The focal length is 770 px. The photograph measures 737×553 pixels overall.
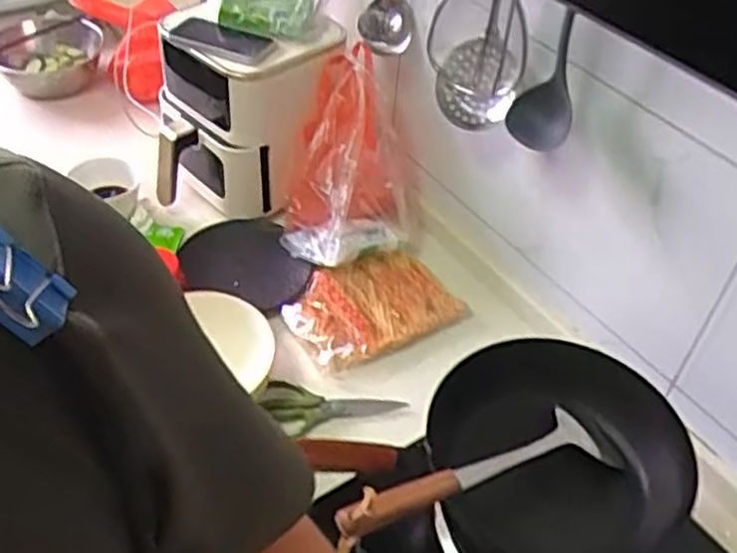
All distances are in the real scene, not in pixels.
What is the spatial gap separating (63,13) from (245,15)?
78.7 centimetres

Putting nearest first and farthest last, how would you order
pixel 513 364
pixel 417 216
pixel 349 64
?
1. pixel 513 364
2. pixel 349 64
3. pixel 417 216

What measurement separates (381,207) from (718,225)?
0.53 metres

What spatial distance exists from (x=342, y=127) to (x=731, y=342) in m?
0.66

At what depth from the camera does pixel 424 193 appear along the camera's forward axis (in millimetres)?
1343

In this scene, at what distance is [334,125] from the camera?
48.97 inches

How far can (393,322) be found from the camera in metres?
1.16

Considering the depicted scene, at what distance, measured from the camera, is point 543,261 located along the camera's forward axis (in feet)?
3.82

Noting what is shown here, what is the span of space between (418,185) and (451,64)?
341 millimetres

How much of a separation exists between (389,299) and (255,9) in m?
0.51

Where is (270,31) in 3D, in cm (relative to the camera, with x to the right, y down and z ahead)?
(-15.4, -38.6, 121.2)

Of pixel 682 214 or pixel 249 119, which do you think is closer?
pixel 682 214

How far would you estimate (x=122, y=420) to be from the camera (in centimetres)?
24.7

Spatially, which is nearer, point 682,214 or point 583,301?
point 682,214

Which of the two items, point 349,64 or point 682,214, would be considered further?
point 349,64

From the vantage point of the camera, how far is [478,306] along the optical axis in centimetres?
126.2

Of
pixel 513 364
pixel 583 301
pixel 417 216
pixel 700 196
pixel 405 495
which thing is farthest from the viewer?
pixel 417 216

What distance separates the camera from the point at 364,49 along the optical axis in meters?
1.23

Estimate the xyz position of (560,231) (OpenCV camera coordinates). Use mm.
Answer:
(278, -66, 1116)

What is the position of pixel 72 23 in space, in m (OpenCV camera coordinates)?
(-0.672, -0.574, 1.747)

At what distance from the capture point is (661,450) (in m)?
0.87

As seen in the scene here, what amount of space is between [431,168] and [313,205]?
221 millimetres

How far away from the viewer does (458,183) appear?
1276 mm
